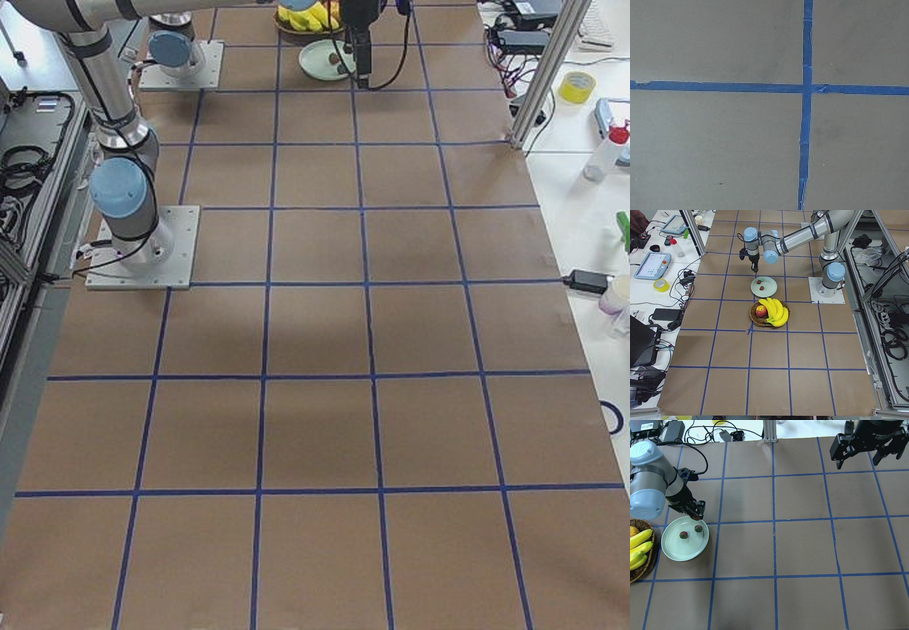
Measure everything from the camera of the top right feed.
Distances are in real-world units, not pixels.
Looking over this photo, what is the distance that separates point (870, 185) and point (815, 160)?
0.070 metres

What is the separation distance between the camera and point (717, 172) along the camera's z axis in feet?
1.718

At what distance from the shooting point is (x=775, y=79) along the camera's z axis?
0.514 meters

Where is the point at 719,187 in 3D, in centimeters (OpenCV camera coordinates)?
(-5.6, 9.3, 52.5)

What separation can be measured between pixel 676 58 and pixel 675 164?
0.118 meters

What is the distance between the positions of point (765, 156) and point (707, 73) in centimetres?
11.2

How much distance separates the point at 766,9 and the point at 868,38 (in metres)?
0.120

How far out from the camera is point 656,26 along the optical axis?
50.7cm

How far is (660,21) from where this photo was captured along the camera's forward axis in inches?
19.92

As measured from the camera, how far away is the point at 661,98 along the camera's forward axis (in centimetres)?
51.5

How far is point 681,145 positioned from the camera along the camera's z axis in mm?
520

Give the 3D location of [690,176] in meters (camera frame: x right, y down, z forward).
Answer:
(-0.088, 0.080, 0.524)

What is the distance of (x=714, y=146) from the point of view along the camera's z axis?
52.1 centimetres

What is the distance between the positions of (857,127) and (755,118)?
11.7 centimetres

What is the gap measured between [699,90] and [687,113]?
2.9 centimetres

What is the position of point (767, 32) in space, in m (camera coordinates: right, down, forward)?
(-0.003, -0.081, 0.508)

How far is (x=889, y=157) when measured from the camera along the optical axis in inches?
20.60

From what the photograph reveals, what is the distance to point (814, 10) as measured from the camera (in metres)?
0.506
